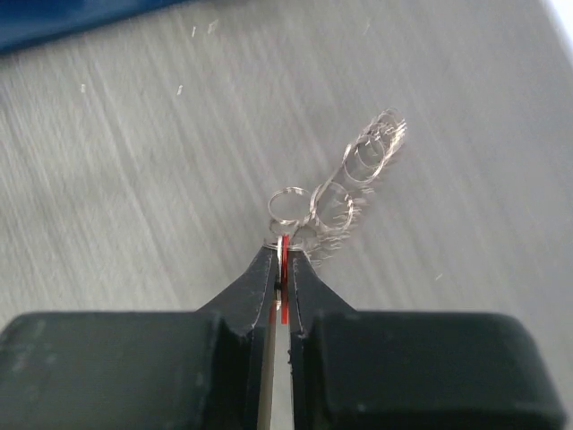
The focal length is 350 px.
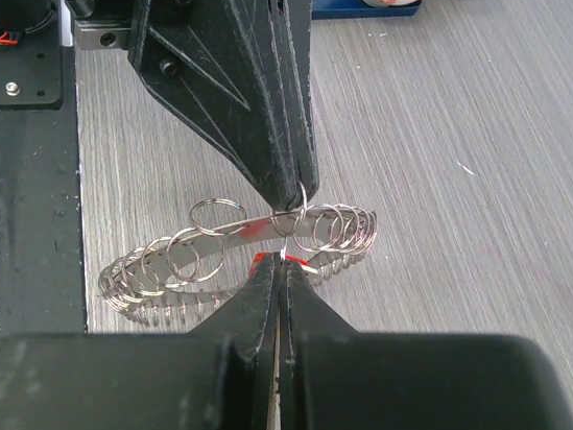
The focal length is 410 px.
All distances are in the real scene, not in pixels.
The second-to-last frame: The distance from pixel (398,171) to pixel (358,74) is ten centimetres.
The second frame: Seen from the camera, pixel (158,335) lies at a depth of three centimetres.
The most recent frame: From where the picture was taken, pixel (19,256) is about thirty centimetres away.
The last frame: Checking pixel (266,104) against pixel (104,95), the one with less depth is pixel (266,104).
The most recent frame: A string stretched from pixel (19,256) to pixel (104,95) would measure sixteen centimetres.
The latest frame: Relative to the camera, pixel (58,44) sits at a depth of thirty-seven centimetres.
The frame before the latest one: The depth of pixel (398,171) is thirty-two centimetres.
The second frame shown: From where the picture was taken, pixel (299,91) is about fourteen centimetres away.
